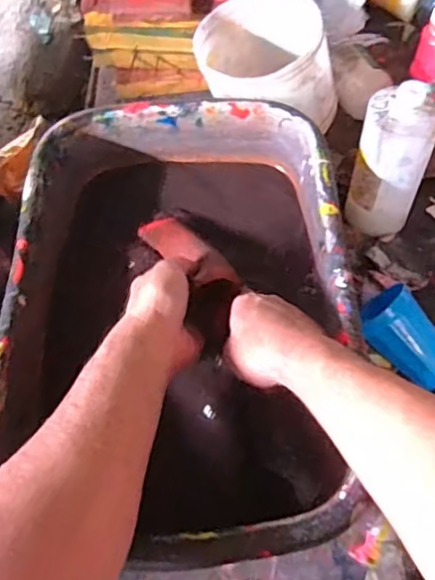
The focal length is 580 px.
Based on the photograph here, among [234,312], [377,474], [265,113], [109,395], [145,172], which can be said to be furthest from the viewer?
[145,172]

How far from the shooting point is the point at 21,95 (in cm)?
199.4

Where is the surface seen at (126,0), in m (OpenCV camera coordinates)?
(-0.123, -0.392, 0.746)

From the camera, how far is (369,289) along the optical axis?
0.657 m

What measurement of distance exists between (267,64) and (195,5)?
12.9cm

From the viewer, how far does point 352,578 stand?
557mm

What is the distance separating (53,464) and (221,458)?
215mm

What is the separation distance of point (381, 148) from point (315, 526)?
1.233 feet

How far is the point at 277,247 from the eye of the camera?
0.647 m

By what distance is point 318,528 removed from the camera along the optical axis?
0.430 metres

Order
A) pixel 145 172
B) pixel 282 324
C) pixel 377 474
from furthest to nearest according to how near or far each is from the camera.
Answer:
pixel 145 172 > pixel 282 324 > pixel 377 474

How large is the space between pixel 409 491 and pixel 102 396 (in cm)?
21.9

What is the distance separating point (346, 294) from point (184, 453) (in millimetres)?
210

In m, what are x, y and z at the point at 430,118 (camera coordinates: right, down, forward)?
(0.223, -0.179, 0.579)

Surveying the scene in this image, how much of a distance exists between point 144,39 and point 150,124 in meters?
0.222

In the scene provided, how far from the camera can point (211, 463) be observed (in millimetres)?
563

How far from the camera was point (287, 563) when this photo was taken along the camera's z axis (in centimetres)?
55.9

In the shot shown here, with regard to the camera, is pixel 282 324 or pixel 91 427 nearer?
pixel 91 427

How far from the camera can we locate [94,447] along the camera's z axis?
0.406 m

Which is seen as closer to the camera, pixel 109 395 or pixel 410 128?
pixel 109 395

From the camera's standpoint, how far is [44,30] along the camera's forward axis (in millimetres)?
1900

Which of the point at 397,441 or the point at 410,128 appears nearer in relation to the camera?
the point at 397,441

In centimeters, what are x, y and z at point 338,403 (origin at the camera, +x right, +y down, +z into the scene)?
(8.6, 8.0, 42.0)
